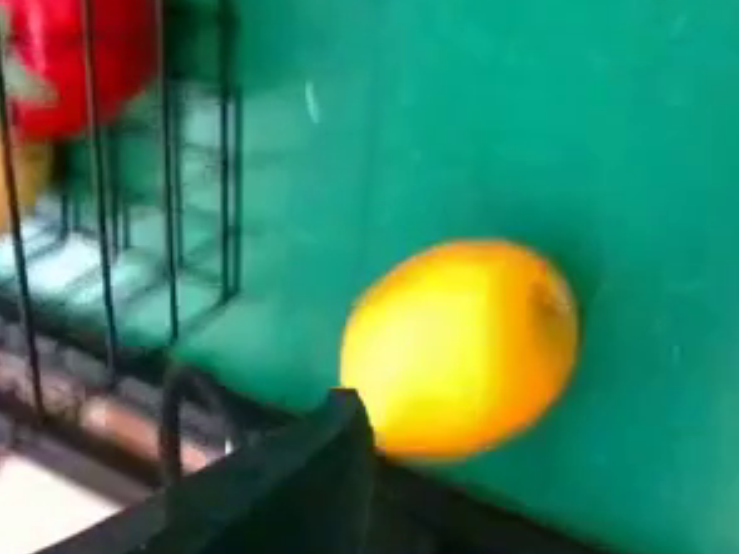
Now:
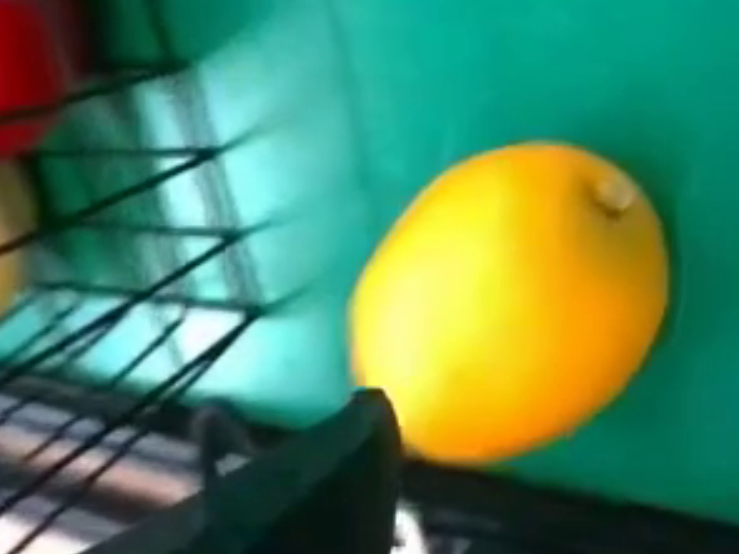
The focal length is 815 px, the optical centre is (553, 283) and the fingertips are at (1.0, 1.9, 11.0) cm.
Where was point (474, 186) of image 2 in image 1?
[460, 270]
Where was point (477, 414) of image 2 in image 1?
[424, 429]
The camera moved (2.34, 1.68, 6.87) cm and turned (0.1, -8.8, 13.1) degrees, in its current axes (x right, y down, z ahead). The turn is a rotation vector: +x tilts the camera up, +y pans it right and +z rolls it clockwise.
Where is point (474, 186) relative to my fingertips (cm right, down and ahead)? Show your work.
In image 1: (460, 270)
Lens distortion: small
Without the rotation = (460, 270) rotated by (-0.1, 8.8, -13.1) degrees = (584, 279)
Disparity in x = 584 − 474 = 110 px
Pixels from centre = 584 − 553 = 31 px
Depth = (focal length × move right − pixels from centre × move ahead) ÷ disparity = (815 × 2.34 − 31 × 6.87) ÷ 110 = (1907.1 − 212.97) ÷ 110 = 1694.13 ÷ 110 = 15.4 cm
Right of the camera = (x − centre x) × depth ÷ focal length = (474 − 553) × 15.4 ÷ 815 = -1.5 cm
Down from the camera = (y − centre y) × depth ÷ focal length = (186 − 283) × 15.4 ÷ 815 = -1.8 cm
Offset = (right, down, depth) − fingertips = (-1.5, -1.8, 15.4) − (1.0, 1.9, 11.0) = (-2.5, -3.7, 4.4) cm
Would closing now pinch that exact spot? no
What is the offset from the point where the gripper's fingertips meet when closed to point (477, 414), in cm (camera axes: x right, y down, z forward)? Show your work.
In image 1: (424, 429)
Lens distortion: small
Without the rotation = (424, 429) rotated by (-0.1, 8.8, -13.1) degrees = (585, 440)
Disparity in x = 585 − 477 = 108 px
Pixels from centre = 585 − 553 = 32 px
Depth = (focal length × move right − pixels from centre × move ahead) ÷ disparity = (815 × 2.34 − 32 × 6.87) ÷ 108 = (1907.1 − 219.84) ÷ 108 = 1687.26 ÷ 108 = 15.6 cm
Right of the camera = (x − centre x) × depth ÷ focal length = (477 − 553) × 15.6 ÷ 815 = -1.5 cm
Down from the camera = (y − centre y) × depth ÷ focal length = (414 − 283) × 15.6 ÷ 815 = 2.5 cm
Offset = (right, down, depth) − fingertips = (-1.5, 2.5, 15.6) − (1.0, 1.9, 11.0) = (-2.5, 0.6, 4.6) cm
Would closing now pinch that exact spot? no
